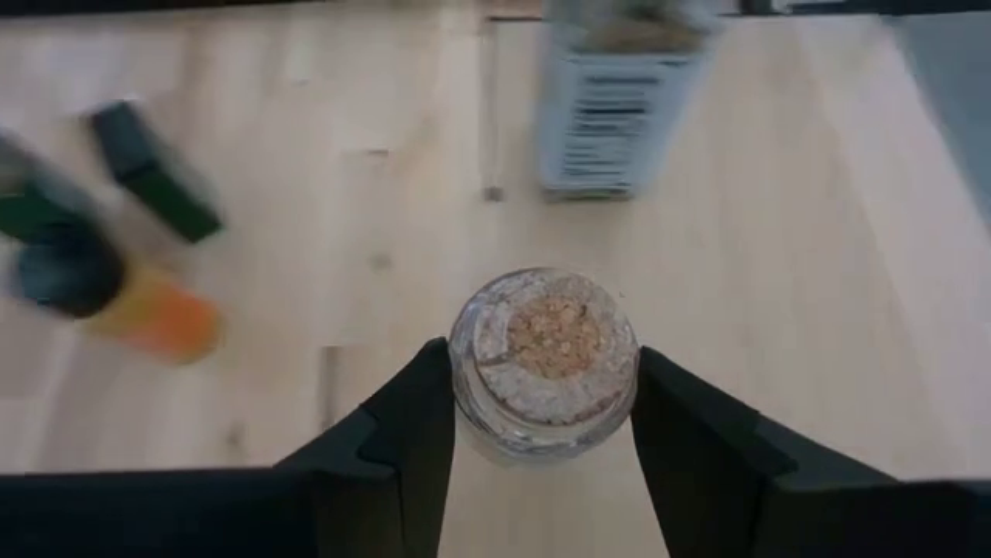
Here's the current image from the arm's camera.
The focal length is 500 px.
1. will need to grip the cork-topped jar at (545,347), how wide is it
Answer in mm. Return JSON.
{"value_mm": 35}
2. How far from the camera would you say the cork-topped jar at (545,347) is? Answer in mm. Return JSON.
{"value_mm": 93}
